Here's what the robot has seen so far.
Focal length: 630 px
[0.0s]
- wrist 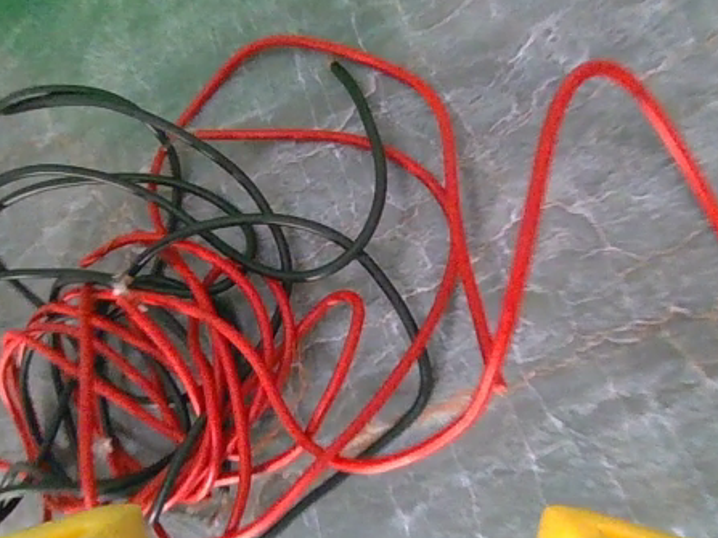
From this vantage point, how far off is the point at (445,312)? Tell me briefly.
Roughly 171 mm from the viewpoint.
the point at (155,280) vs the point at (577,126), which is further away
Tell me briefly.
Farther: the point at (155,280)
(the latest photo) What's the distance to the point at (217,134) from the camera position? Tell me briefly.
Looks like 208 mm.
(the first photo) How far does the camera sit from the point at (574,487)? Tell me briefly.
About 152 mm.
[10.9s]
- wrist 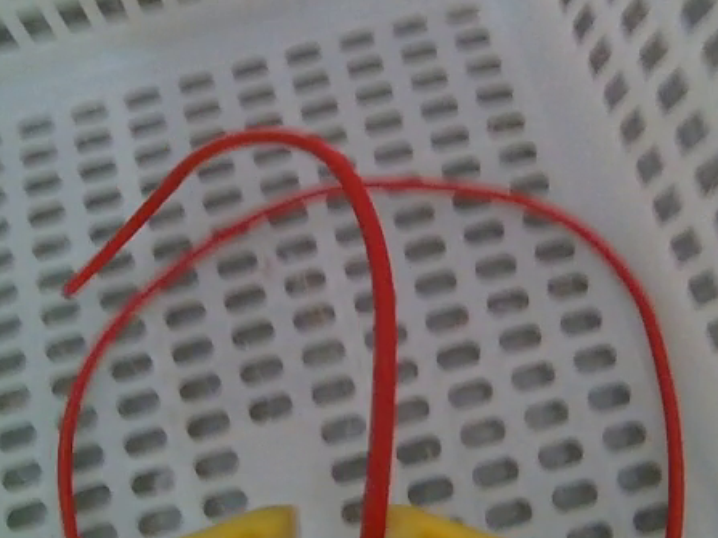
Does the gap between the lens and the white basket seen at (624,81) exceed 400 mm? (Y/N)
N
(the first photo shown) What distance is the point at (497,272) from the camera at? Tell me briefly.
166 mm, roughly.
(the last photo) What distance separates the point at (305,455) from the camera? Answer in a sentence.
Its depth is about 146 mm.
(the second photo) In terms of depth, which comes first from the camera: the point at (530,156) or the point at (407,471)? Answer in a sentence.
The closer one is the point at (407,471).
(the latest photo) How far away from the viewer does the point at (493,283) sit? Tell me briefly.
About 158 mm from the camera.
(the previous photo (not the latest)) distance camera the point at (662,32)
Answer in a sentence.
The depth is 154 mm.
